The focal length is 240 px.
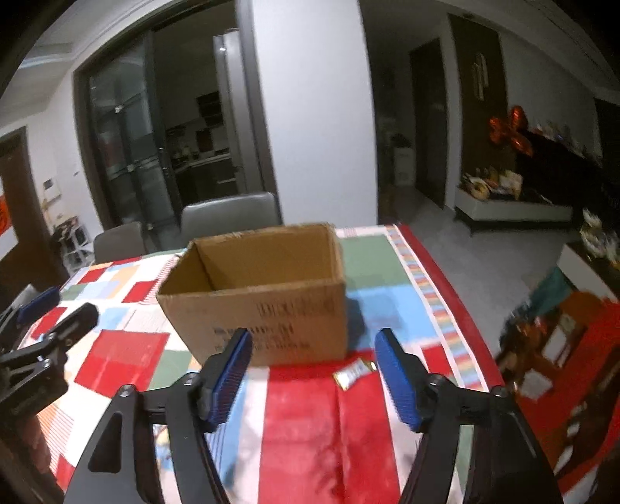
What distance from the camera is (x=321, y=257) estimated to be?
0.39 m

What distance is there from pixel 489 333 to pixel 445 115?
2231 mm

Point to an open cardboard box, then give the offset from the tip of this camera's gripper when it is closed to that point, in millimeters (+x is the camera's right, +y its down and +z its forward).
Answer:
(263, 302), offset (-54, 1, 119)

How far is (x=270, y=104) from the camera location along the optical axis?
1067 mm

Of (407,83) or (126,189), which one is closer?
(126,189)

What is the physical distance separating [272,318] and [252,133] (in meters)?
1.34

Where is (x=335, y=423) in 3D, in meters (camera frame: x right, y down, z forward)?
(0.027, 0.193, 0.249)

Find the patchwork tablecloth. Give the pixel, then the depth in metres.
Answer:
[310,418], 0.258 metres

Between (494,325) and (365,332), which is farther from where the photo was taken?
(494,325)

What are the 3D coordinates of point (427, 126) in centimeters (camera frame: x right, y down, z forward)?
(144.6, -178.4, 240.3)

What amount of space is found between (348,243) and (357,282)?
0.16 m

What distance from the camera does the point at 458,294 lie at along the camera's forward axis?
4.472 feet

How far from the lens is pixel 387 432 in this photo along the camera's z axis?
8.96 inches

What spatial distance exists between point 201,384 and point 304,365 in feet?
0.92

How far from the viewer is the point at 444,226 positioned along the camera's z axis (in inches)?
84.42

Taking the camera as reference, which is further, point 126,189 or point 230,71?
point 126,189

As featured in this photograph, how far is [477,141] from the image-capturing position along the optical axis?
1710 millimetres

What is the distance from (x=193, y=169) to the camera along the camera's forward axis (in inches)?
119.79

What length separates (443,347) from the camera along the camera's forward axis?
31.3 cm
